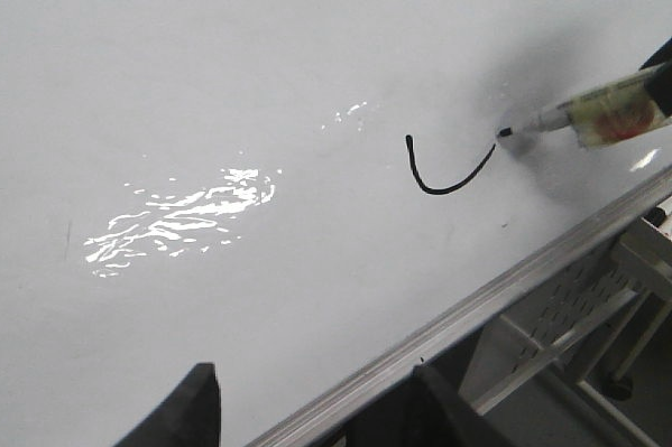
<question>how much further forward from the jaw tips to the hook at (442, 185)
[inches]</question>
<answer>8.2 inches.</answer>
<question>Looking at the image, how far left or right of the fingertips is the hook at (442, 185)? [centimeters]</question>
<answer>Right: 7.7 centimeters.</answer>
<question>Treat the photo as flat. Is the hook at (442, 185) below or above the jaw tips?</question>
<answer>Above.</answer>
